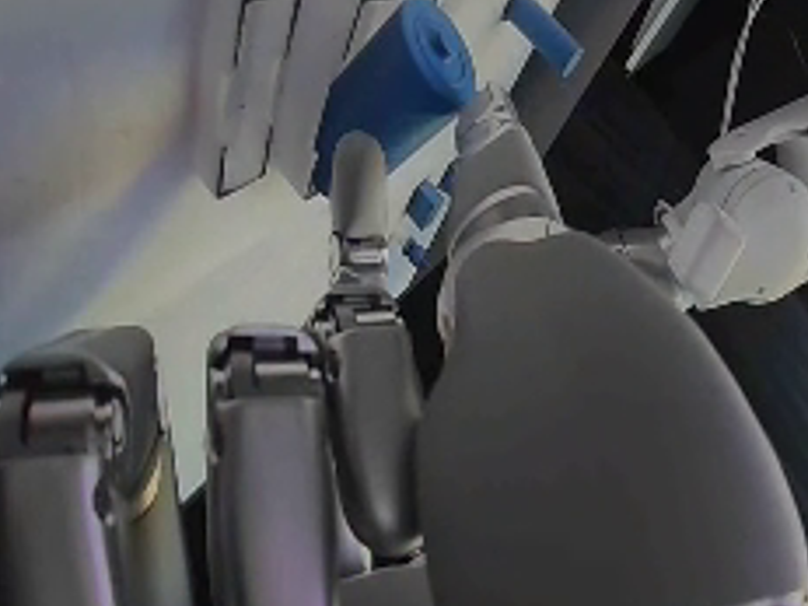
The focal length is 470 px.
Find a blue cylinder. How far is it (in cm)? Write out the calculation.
Location: (414, 75)
Edges: (344, 67), (425, 140)
Size in the image = √((425 − 344)² + (140 − 67)²) = 109 px
Real size ≈ 3.0 cm
Distance = focal length × real size / size in the image = 470 × 3.0 / 109 = 12.9 cm
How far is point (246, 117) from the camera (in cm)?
11.9
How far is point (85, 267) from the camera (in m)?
0.111
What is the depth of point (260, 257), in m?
0.200
